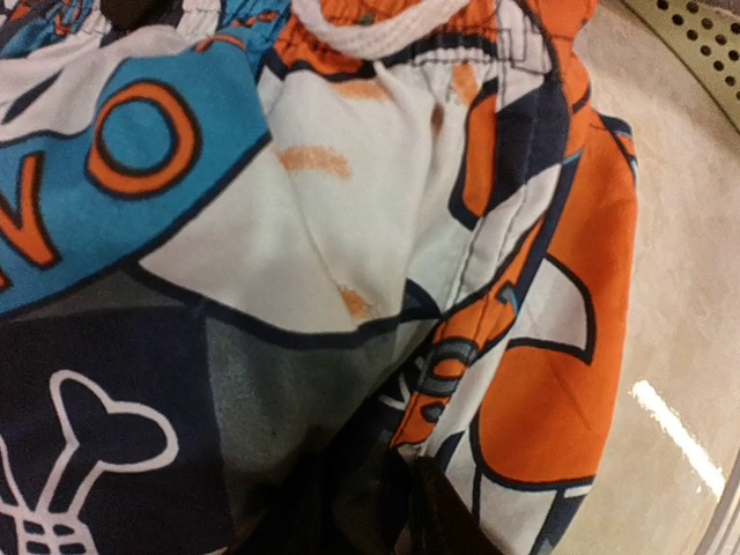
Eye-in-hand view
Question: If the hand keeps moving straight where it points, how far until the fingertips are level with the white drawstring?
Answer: roughly 48 mm

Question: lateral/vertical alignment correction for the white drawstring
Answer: 2 mm to the right, 104 mm up

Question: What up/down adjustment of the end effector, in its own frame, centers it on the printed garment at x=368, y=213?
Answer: 61 mm up

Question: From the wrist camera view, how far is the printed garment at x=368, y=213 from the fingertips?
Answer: roughly 66 mm

